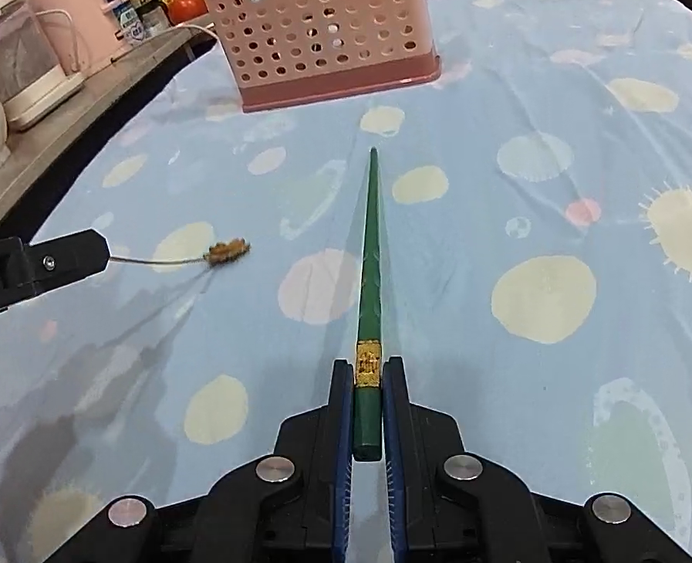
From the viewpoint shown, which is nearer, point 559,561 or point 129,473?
point 559,561

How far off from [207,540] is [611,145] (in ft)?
0.922

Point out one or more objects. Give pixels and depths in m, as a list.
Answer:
- pink perforated utensil basket [317,21]: 0.347 m

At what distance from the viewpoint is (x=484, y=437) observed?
16.2 cm

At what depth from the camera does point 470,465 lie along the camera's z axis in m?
0.078

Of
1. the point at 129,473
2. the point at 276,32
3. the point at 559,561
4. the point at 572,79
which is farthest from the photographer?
the point at 276,32

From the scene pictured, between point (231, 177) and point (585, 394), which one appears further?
point (231, 177)

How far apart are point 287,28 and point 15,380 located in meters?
0.341

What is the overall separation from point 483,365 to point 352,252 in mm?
97

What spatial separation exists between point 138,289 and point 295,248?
0.108 metres

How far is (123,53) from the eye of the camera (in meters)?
0.756

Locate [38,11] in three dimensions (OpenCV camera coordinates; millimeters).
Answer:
(-565, -473, 630)

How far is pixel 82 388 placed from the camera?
23.9 centimetres

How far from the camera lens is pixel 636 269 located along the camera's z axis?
0.186 metres

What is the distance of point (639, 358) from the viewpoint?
159 millimetres

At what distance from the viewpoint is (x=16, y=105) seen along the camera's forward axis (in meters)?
0.620

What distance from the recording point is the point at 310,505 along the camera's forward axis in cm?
7.4

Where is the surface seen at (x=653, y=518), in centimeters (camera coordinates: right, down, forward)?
(10.0, 8.0, 12.0)
